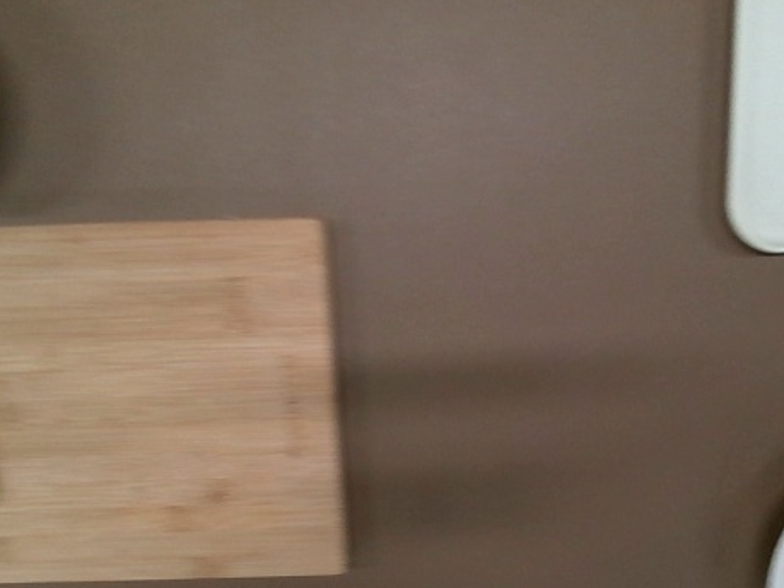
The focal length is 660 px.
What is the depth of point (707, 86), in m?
0.398
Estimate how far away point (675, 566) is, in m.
0.464
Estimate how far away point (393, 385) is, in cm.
43.5
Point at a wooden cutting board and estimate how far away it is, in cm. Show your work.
Pixel: (154, 361)
Edges: (102, 224), (110, 577)
Span in pixels = √((110 − 102)² + (577 − 224)²) = 353 px
True span ≈ 23.5 cm
Depth = focal length × true span / span in pixels = 660 × 23.5 / 353 = 43.9 cm
